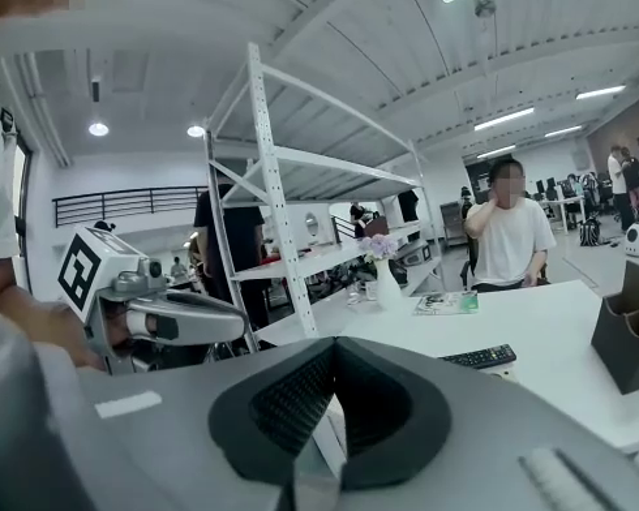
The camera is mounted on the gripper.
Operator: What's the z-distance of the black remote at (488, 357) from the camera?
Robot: 29.5 centimetres
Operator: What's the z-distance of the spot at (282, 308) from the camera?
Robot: 283.4 centimetres
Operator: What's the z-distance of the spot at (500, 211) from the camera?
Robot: 86.3 centimetres
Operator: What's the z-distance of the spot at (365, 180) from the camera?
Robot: 134.5 centimetres
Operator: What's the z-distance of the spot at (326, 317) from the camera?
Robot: 110.8 centimetres
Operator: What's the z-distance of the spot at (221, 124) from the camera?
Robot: 92.2 centimetres
